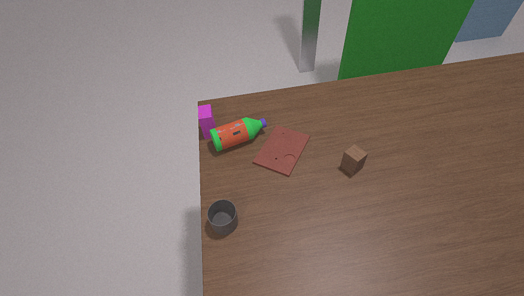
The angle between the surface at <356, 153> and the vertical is 90 deg.
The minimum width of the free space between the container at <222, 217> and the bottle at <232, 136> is 7.2 inches.
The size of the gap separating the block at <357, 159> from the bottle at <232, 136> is 9.8 inches.
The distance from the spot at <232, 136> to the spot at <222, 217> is 9.3 inches.
